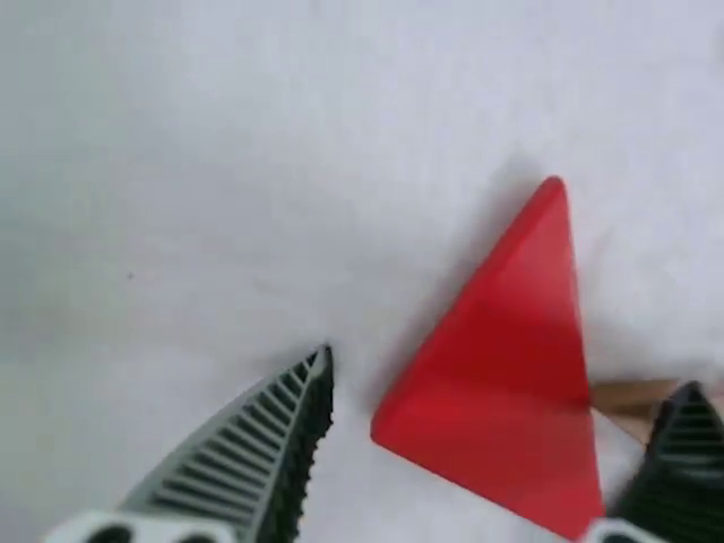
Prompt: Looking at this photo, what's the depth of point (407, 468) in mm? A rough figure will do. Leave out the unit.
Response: 135

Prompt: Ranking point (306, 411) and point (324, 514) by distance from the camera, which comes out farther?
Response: point (324, 514)

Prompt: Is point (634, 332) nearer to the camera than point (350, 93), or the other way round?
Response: point (350, 93)

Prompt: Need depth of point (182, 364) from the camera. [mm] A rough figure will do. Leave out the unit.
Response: 119

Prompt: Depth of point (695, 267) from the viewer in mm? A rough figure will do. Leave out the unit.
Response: 117

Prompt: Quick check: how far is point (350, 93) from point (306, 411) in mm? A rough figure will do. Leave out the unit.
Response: 63

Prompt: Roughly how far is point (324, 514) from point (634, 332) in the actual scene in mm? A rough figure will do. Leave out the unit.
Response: 92

